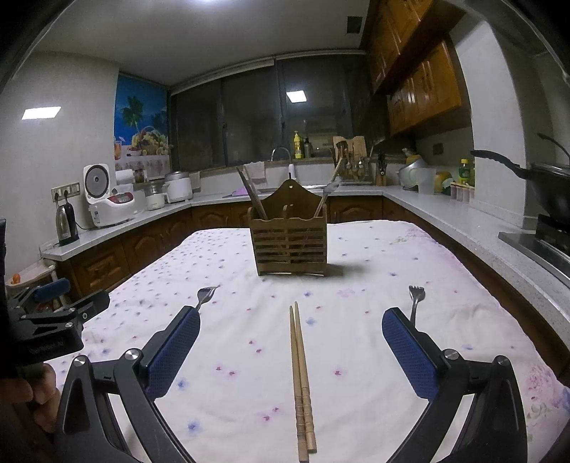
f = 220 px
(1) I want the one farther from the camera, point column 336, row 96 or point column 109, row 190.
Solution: My answer is point column 336, row 96.
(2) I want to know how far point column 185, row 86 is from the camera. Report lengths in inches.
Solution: Roughly 73.8 in.
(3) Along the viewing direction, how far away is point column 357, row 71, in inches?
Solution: 63.0 in or so.
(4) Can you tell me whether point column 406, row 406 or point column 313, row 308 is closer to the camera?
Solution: Point column 406, row 406 is in front.
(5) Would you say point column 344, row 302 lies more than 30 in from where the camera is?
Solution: no
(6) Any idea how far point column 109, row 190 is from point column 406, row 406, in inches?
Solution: 72.1 in
